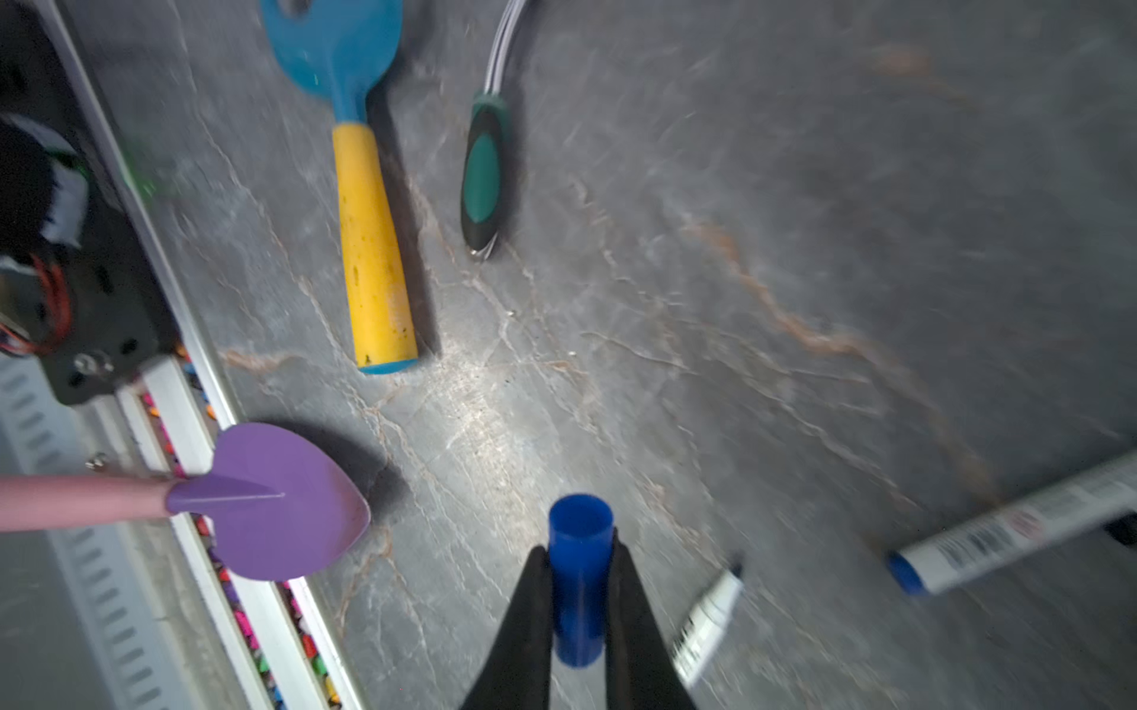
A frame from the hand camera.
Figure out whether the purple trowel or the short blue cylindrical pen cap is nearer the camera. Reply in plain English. Checking the short blue cylindrical pen cap against the purple trowel, the one with less depth is the short blue cylindrical pen cap.
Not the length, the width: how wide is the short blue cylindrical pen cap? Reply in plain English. To grasp the short blue cylindrical pen cap, the gripper must open about 1.1 centimeters.
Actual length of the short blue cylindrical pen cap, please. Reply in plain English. Measured along its longest side, the short blue cylindrical pen cap is about 3.8 centimeters.
